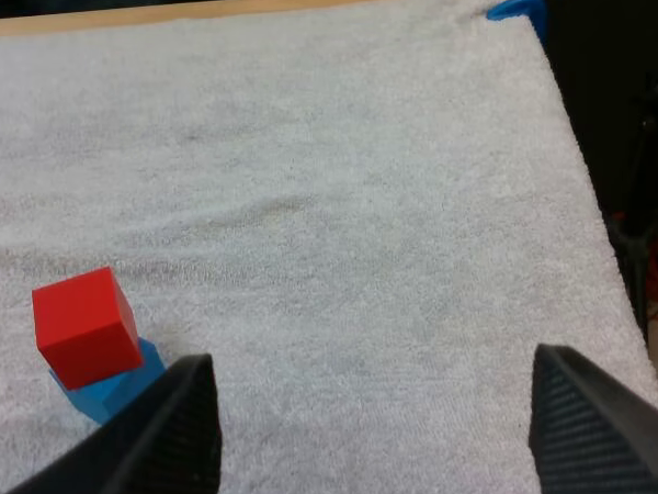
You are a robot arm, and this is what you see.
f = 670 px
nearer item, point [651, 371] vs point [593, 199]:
point [651, 371]
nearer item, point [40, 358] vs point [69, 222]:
point [40, 358]
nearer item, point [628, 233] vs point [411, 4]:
point [411, 4]
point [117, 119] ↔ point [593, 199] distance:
37.6 centimeters
